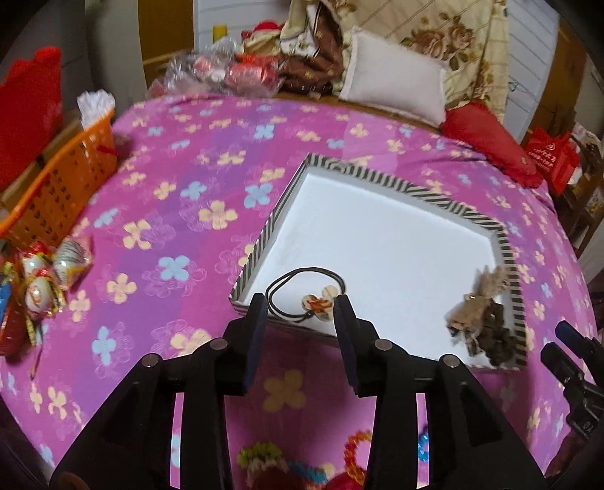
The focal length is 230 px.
The camera is separated from point <188, 297> by 21.0 centimetres.
The z-distance from the camera to point <441, 219> is 29.9 centimetres.
Seen from the camera, point <382, 127> lies further off than point <468, 388> by about 40.9 centimetres.
From point <441, 219> to point <188, 297> it is 34.8 centimetres.
By my estimate, point <313, 307> is 20.6 centimetres from the camera.
Depth-wise, of point <334, 126> and point <413, 366>, the nearer is point <413, 366>.
